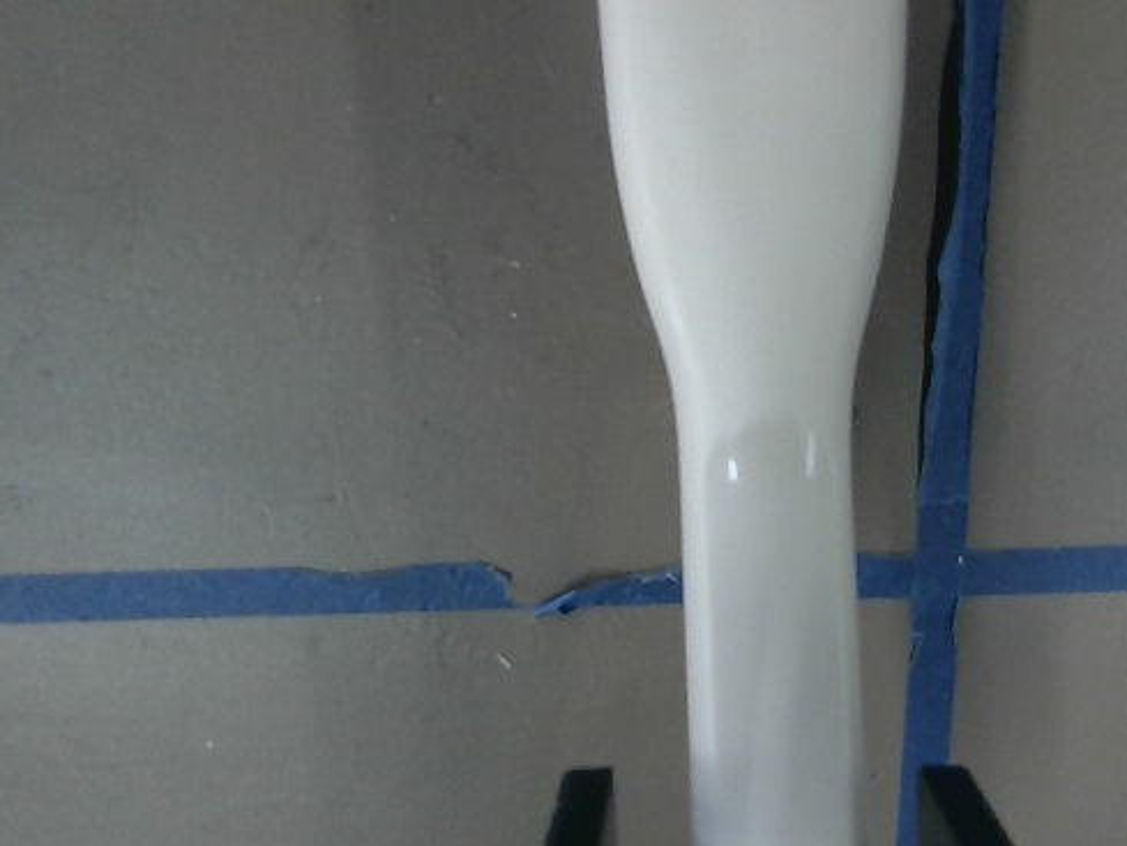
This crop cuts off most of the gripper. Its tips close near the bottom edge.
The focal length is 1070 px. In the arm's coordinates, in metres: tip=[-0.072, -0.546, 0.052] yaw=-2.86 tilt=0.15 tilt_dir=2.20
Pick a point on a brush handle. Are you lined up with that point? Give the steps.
Brush handle: pixel (752, 3)
Going straight down, the gripper lands at: (767, 836)
Error right in the image ~ -0.004 m
Error up in the image ~ 0.115 m
Image right, in the arm's axes = (cos(yaw), sin(yaw)) = (cos(-2.86), sin(-2.86)) = (-0.961, -0.278)
Image up, in the arm's axes = (-sin(yaw), cos(yaw)) = (0.278, -0.961)
Move = error right * image right + error up * image up = -0.004 * (-0.961, -0.278) + 0.115 * (0.278, -0.961) = (0.036, -0.109) m
New position = tip + move = (-0.072, -0.546) + (0.036, -0.109) = (-0.036, -0.655) m
Distance to move = sqrt(0.036**2 + (-0.109)**2) = 0.115 m
Lined up (within 0.02 m)? 0.115 >= 0.02, so no
